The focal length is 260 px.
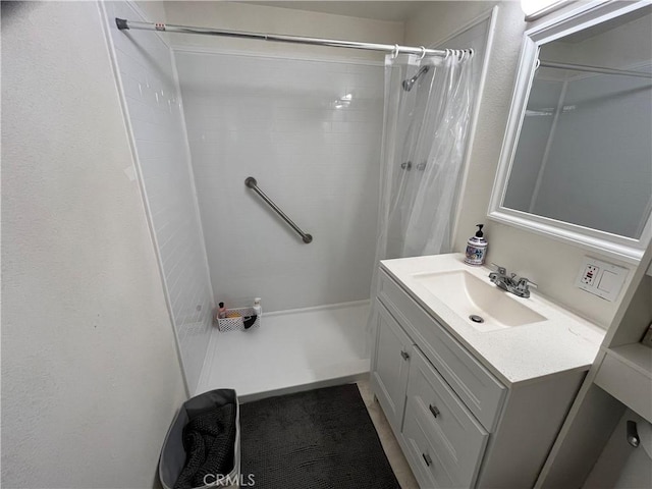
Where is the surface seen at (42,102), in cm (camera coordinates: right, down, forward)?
(-61, -31, 55)

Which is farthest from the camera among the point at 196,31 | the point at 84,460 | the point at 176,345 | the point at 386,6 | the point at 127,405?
the point at 386,6

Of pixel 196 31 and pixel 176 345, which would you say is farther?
pixel 176 345

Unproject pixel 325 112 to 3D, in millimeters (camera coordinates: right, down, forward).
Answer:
(-4, -936, 1817)

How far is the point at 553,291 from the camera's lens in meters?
0.96

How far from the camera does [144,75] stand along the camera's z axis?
1112 millimetres

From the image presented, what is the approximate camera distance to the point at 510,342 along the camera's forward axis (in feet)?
2.40

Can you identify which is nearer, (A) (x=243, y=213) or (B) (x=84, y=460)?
(B) (x=84, y=460)

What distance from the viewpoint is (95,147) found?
0.73 meters

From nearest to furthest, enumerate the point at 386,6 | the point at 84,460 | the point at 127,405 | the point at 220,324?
the point at 84,460
the point at 127,405
the point at 386,6
the point at 220,324

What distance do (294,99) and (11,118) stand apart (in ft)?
5.00

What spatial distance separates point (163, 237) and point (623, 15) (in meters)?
1.79

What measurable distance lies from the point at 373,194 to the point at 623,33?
1.46m

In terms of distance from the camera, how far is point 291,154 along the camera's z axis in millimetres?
1859

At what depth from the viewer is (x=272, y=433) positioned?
4.38 ft

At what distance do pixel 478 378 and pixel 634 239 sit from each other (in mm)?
609

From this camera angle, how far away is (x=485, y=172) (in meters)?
1.22

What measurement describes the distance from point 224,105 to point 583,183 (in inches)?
73.5

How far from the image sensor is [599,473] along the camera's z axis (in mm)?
826

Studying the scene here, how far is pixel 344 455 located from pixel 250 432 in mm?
500

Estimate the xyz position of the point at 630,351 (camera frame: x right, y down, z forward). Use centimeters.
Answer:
(73, 26, 62)

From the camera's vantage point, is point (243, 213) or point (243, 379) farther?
point (243, 213)

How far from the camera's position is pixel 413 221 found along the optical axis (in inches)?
57.7
